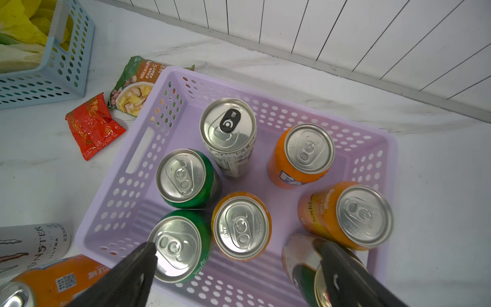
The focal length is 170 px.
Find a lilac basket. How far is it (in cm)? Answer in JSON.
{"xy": [128, 207], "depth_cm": 26.4}
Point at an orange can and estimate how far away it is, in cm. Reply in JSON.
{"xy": [302, 157], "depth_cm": 18.8}
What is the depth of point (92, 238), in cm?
21.4
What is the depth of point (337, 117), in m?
0.236
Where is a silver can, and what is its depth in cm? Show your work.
Position in the image: (227, 123)
Edge pixels: (201, 138), (256, 138)
Size in the image = 256 - 201 = 55 px
Physical size ≈ 5.3 cm
Distance = focal length · physical size / size in the image = 170 · 5.3 / 55 = 16.4 cm
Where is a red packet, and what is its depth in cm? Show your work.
Position in the image: (94, 128)
Edge pixels: (80, 105), (105, 145)
Size in the image = √((105 - 80)² + (145 - 105)²) = 47 px
Physical size ≈ 8.4 cm
Distance = focal length · physical size / size in the image = 170 · 8.4 / 47 = 30.4 cm
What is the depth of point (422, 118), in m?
0.325
